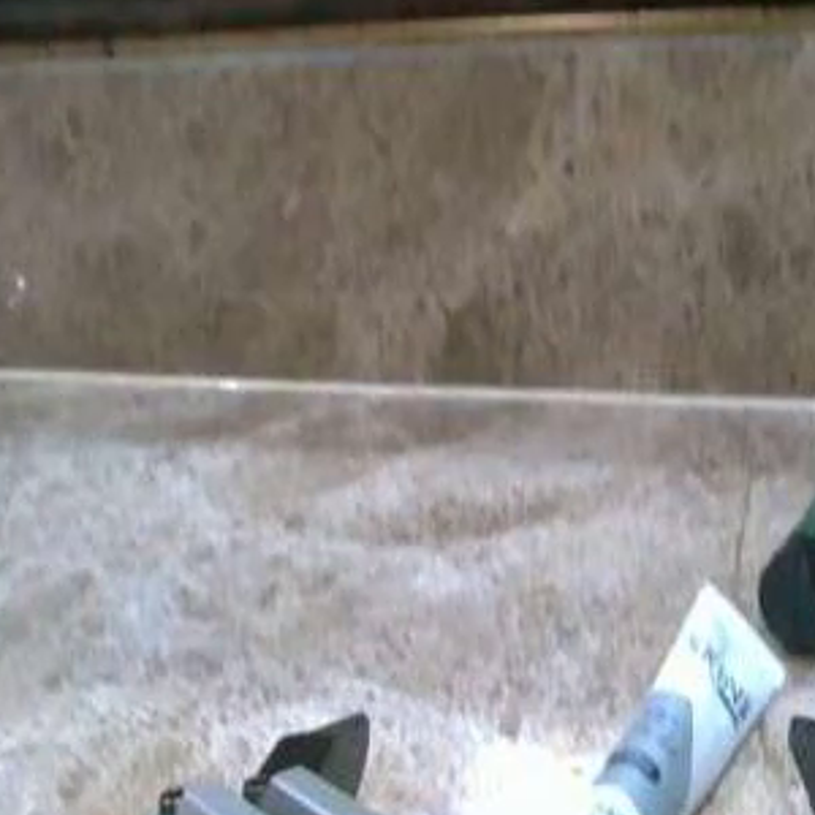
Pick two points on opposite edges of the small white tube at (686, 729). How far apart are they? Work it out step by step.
True size ≈ 2.9 cm
Opposite edges: (645, 706), (731, 754)
Size in the image = √((731 - 645)² + (754 - 706)²) = 98 px
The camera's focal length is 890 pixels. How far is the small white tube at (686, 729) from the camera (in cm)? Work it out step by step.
Distance = focal length · true size / size in the image = 890 · 2.9 / 98 = 26.3 cm
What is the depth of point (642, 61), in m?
0.366
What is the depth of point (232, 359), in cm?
44.5
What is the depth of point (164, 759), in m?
0.274
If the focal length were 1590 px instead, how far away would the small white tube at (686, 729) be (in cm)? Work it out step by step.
Distance = focal length · true size / size in the image = 1590 · 2.9 / 98 = 47.1 cm
